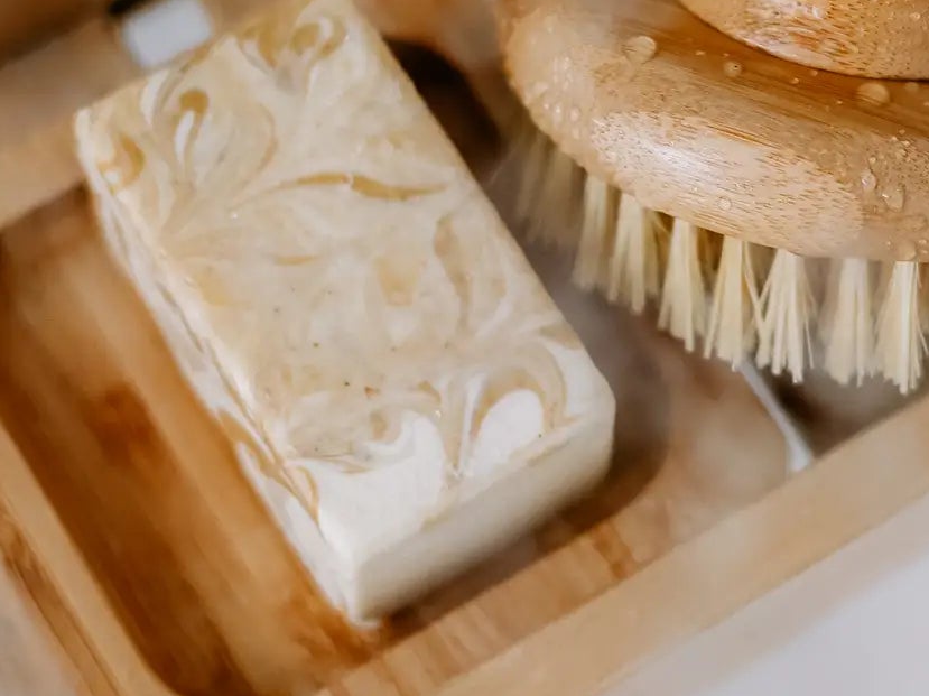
Input: What's the range from the camera to the cream colored soap at column 347, row 299?
(A) 71 centimetres
(B) 18 centimetres
(C) 36 centimetres
(D) 142 centimetres
Output: C
Input: i need the depth for the bath brush at column 852, row 58
(A) 64 centimetres
(B) 33 centimetres
Output: B
Input: At what distance from the camera does the brush bristles at column 849, row 306 appear?
(A) 36 centimetres
(B) 18 centimetres
Output: A
Input: Tell me the distance from the camera to pixel column 192, row 256.
(A) 77 centimetres
(B) 24 centimetres
(C) 53 centimetres
(D) 36 centimetres
Output: D
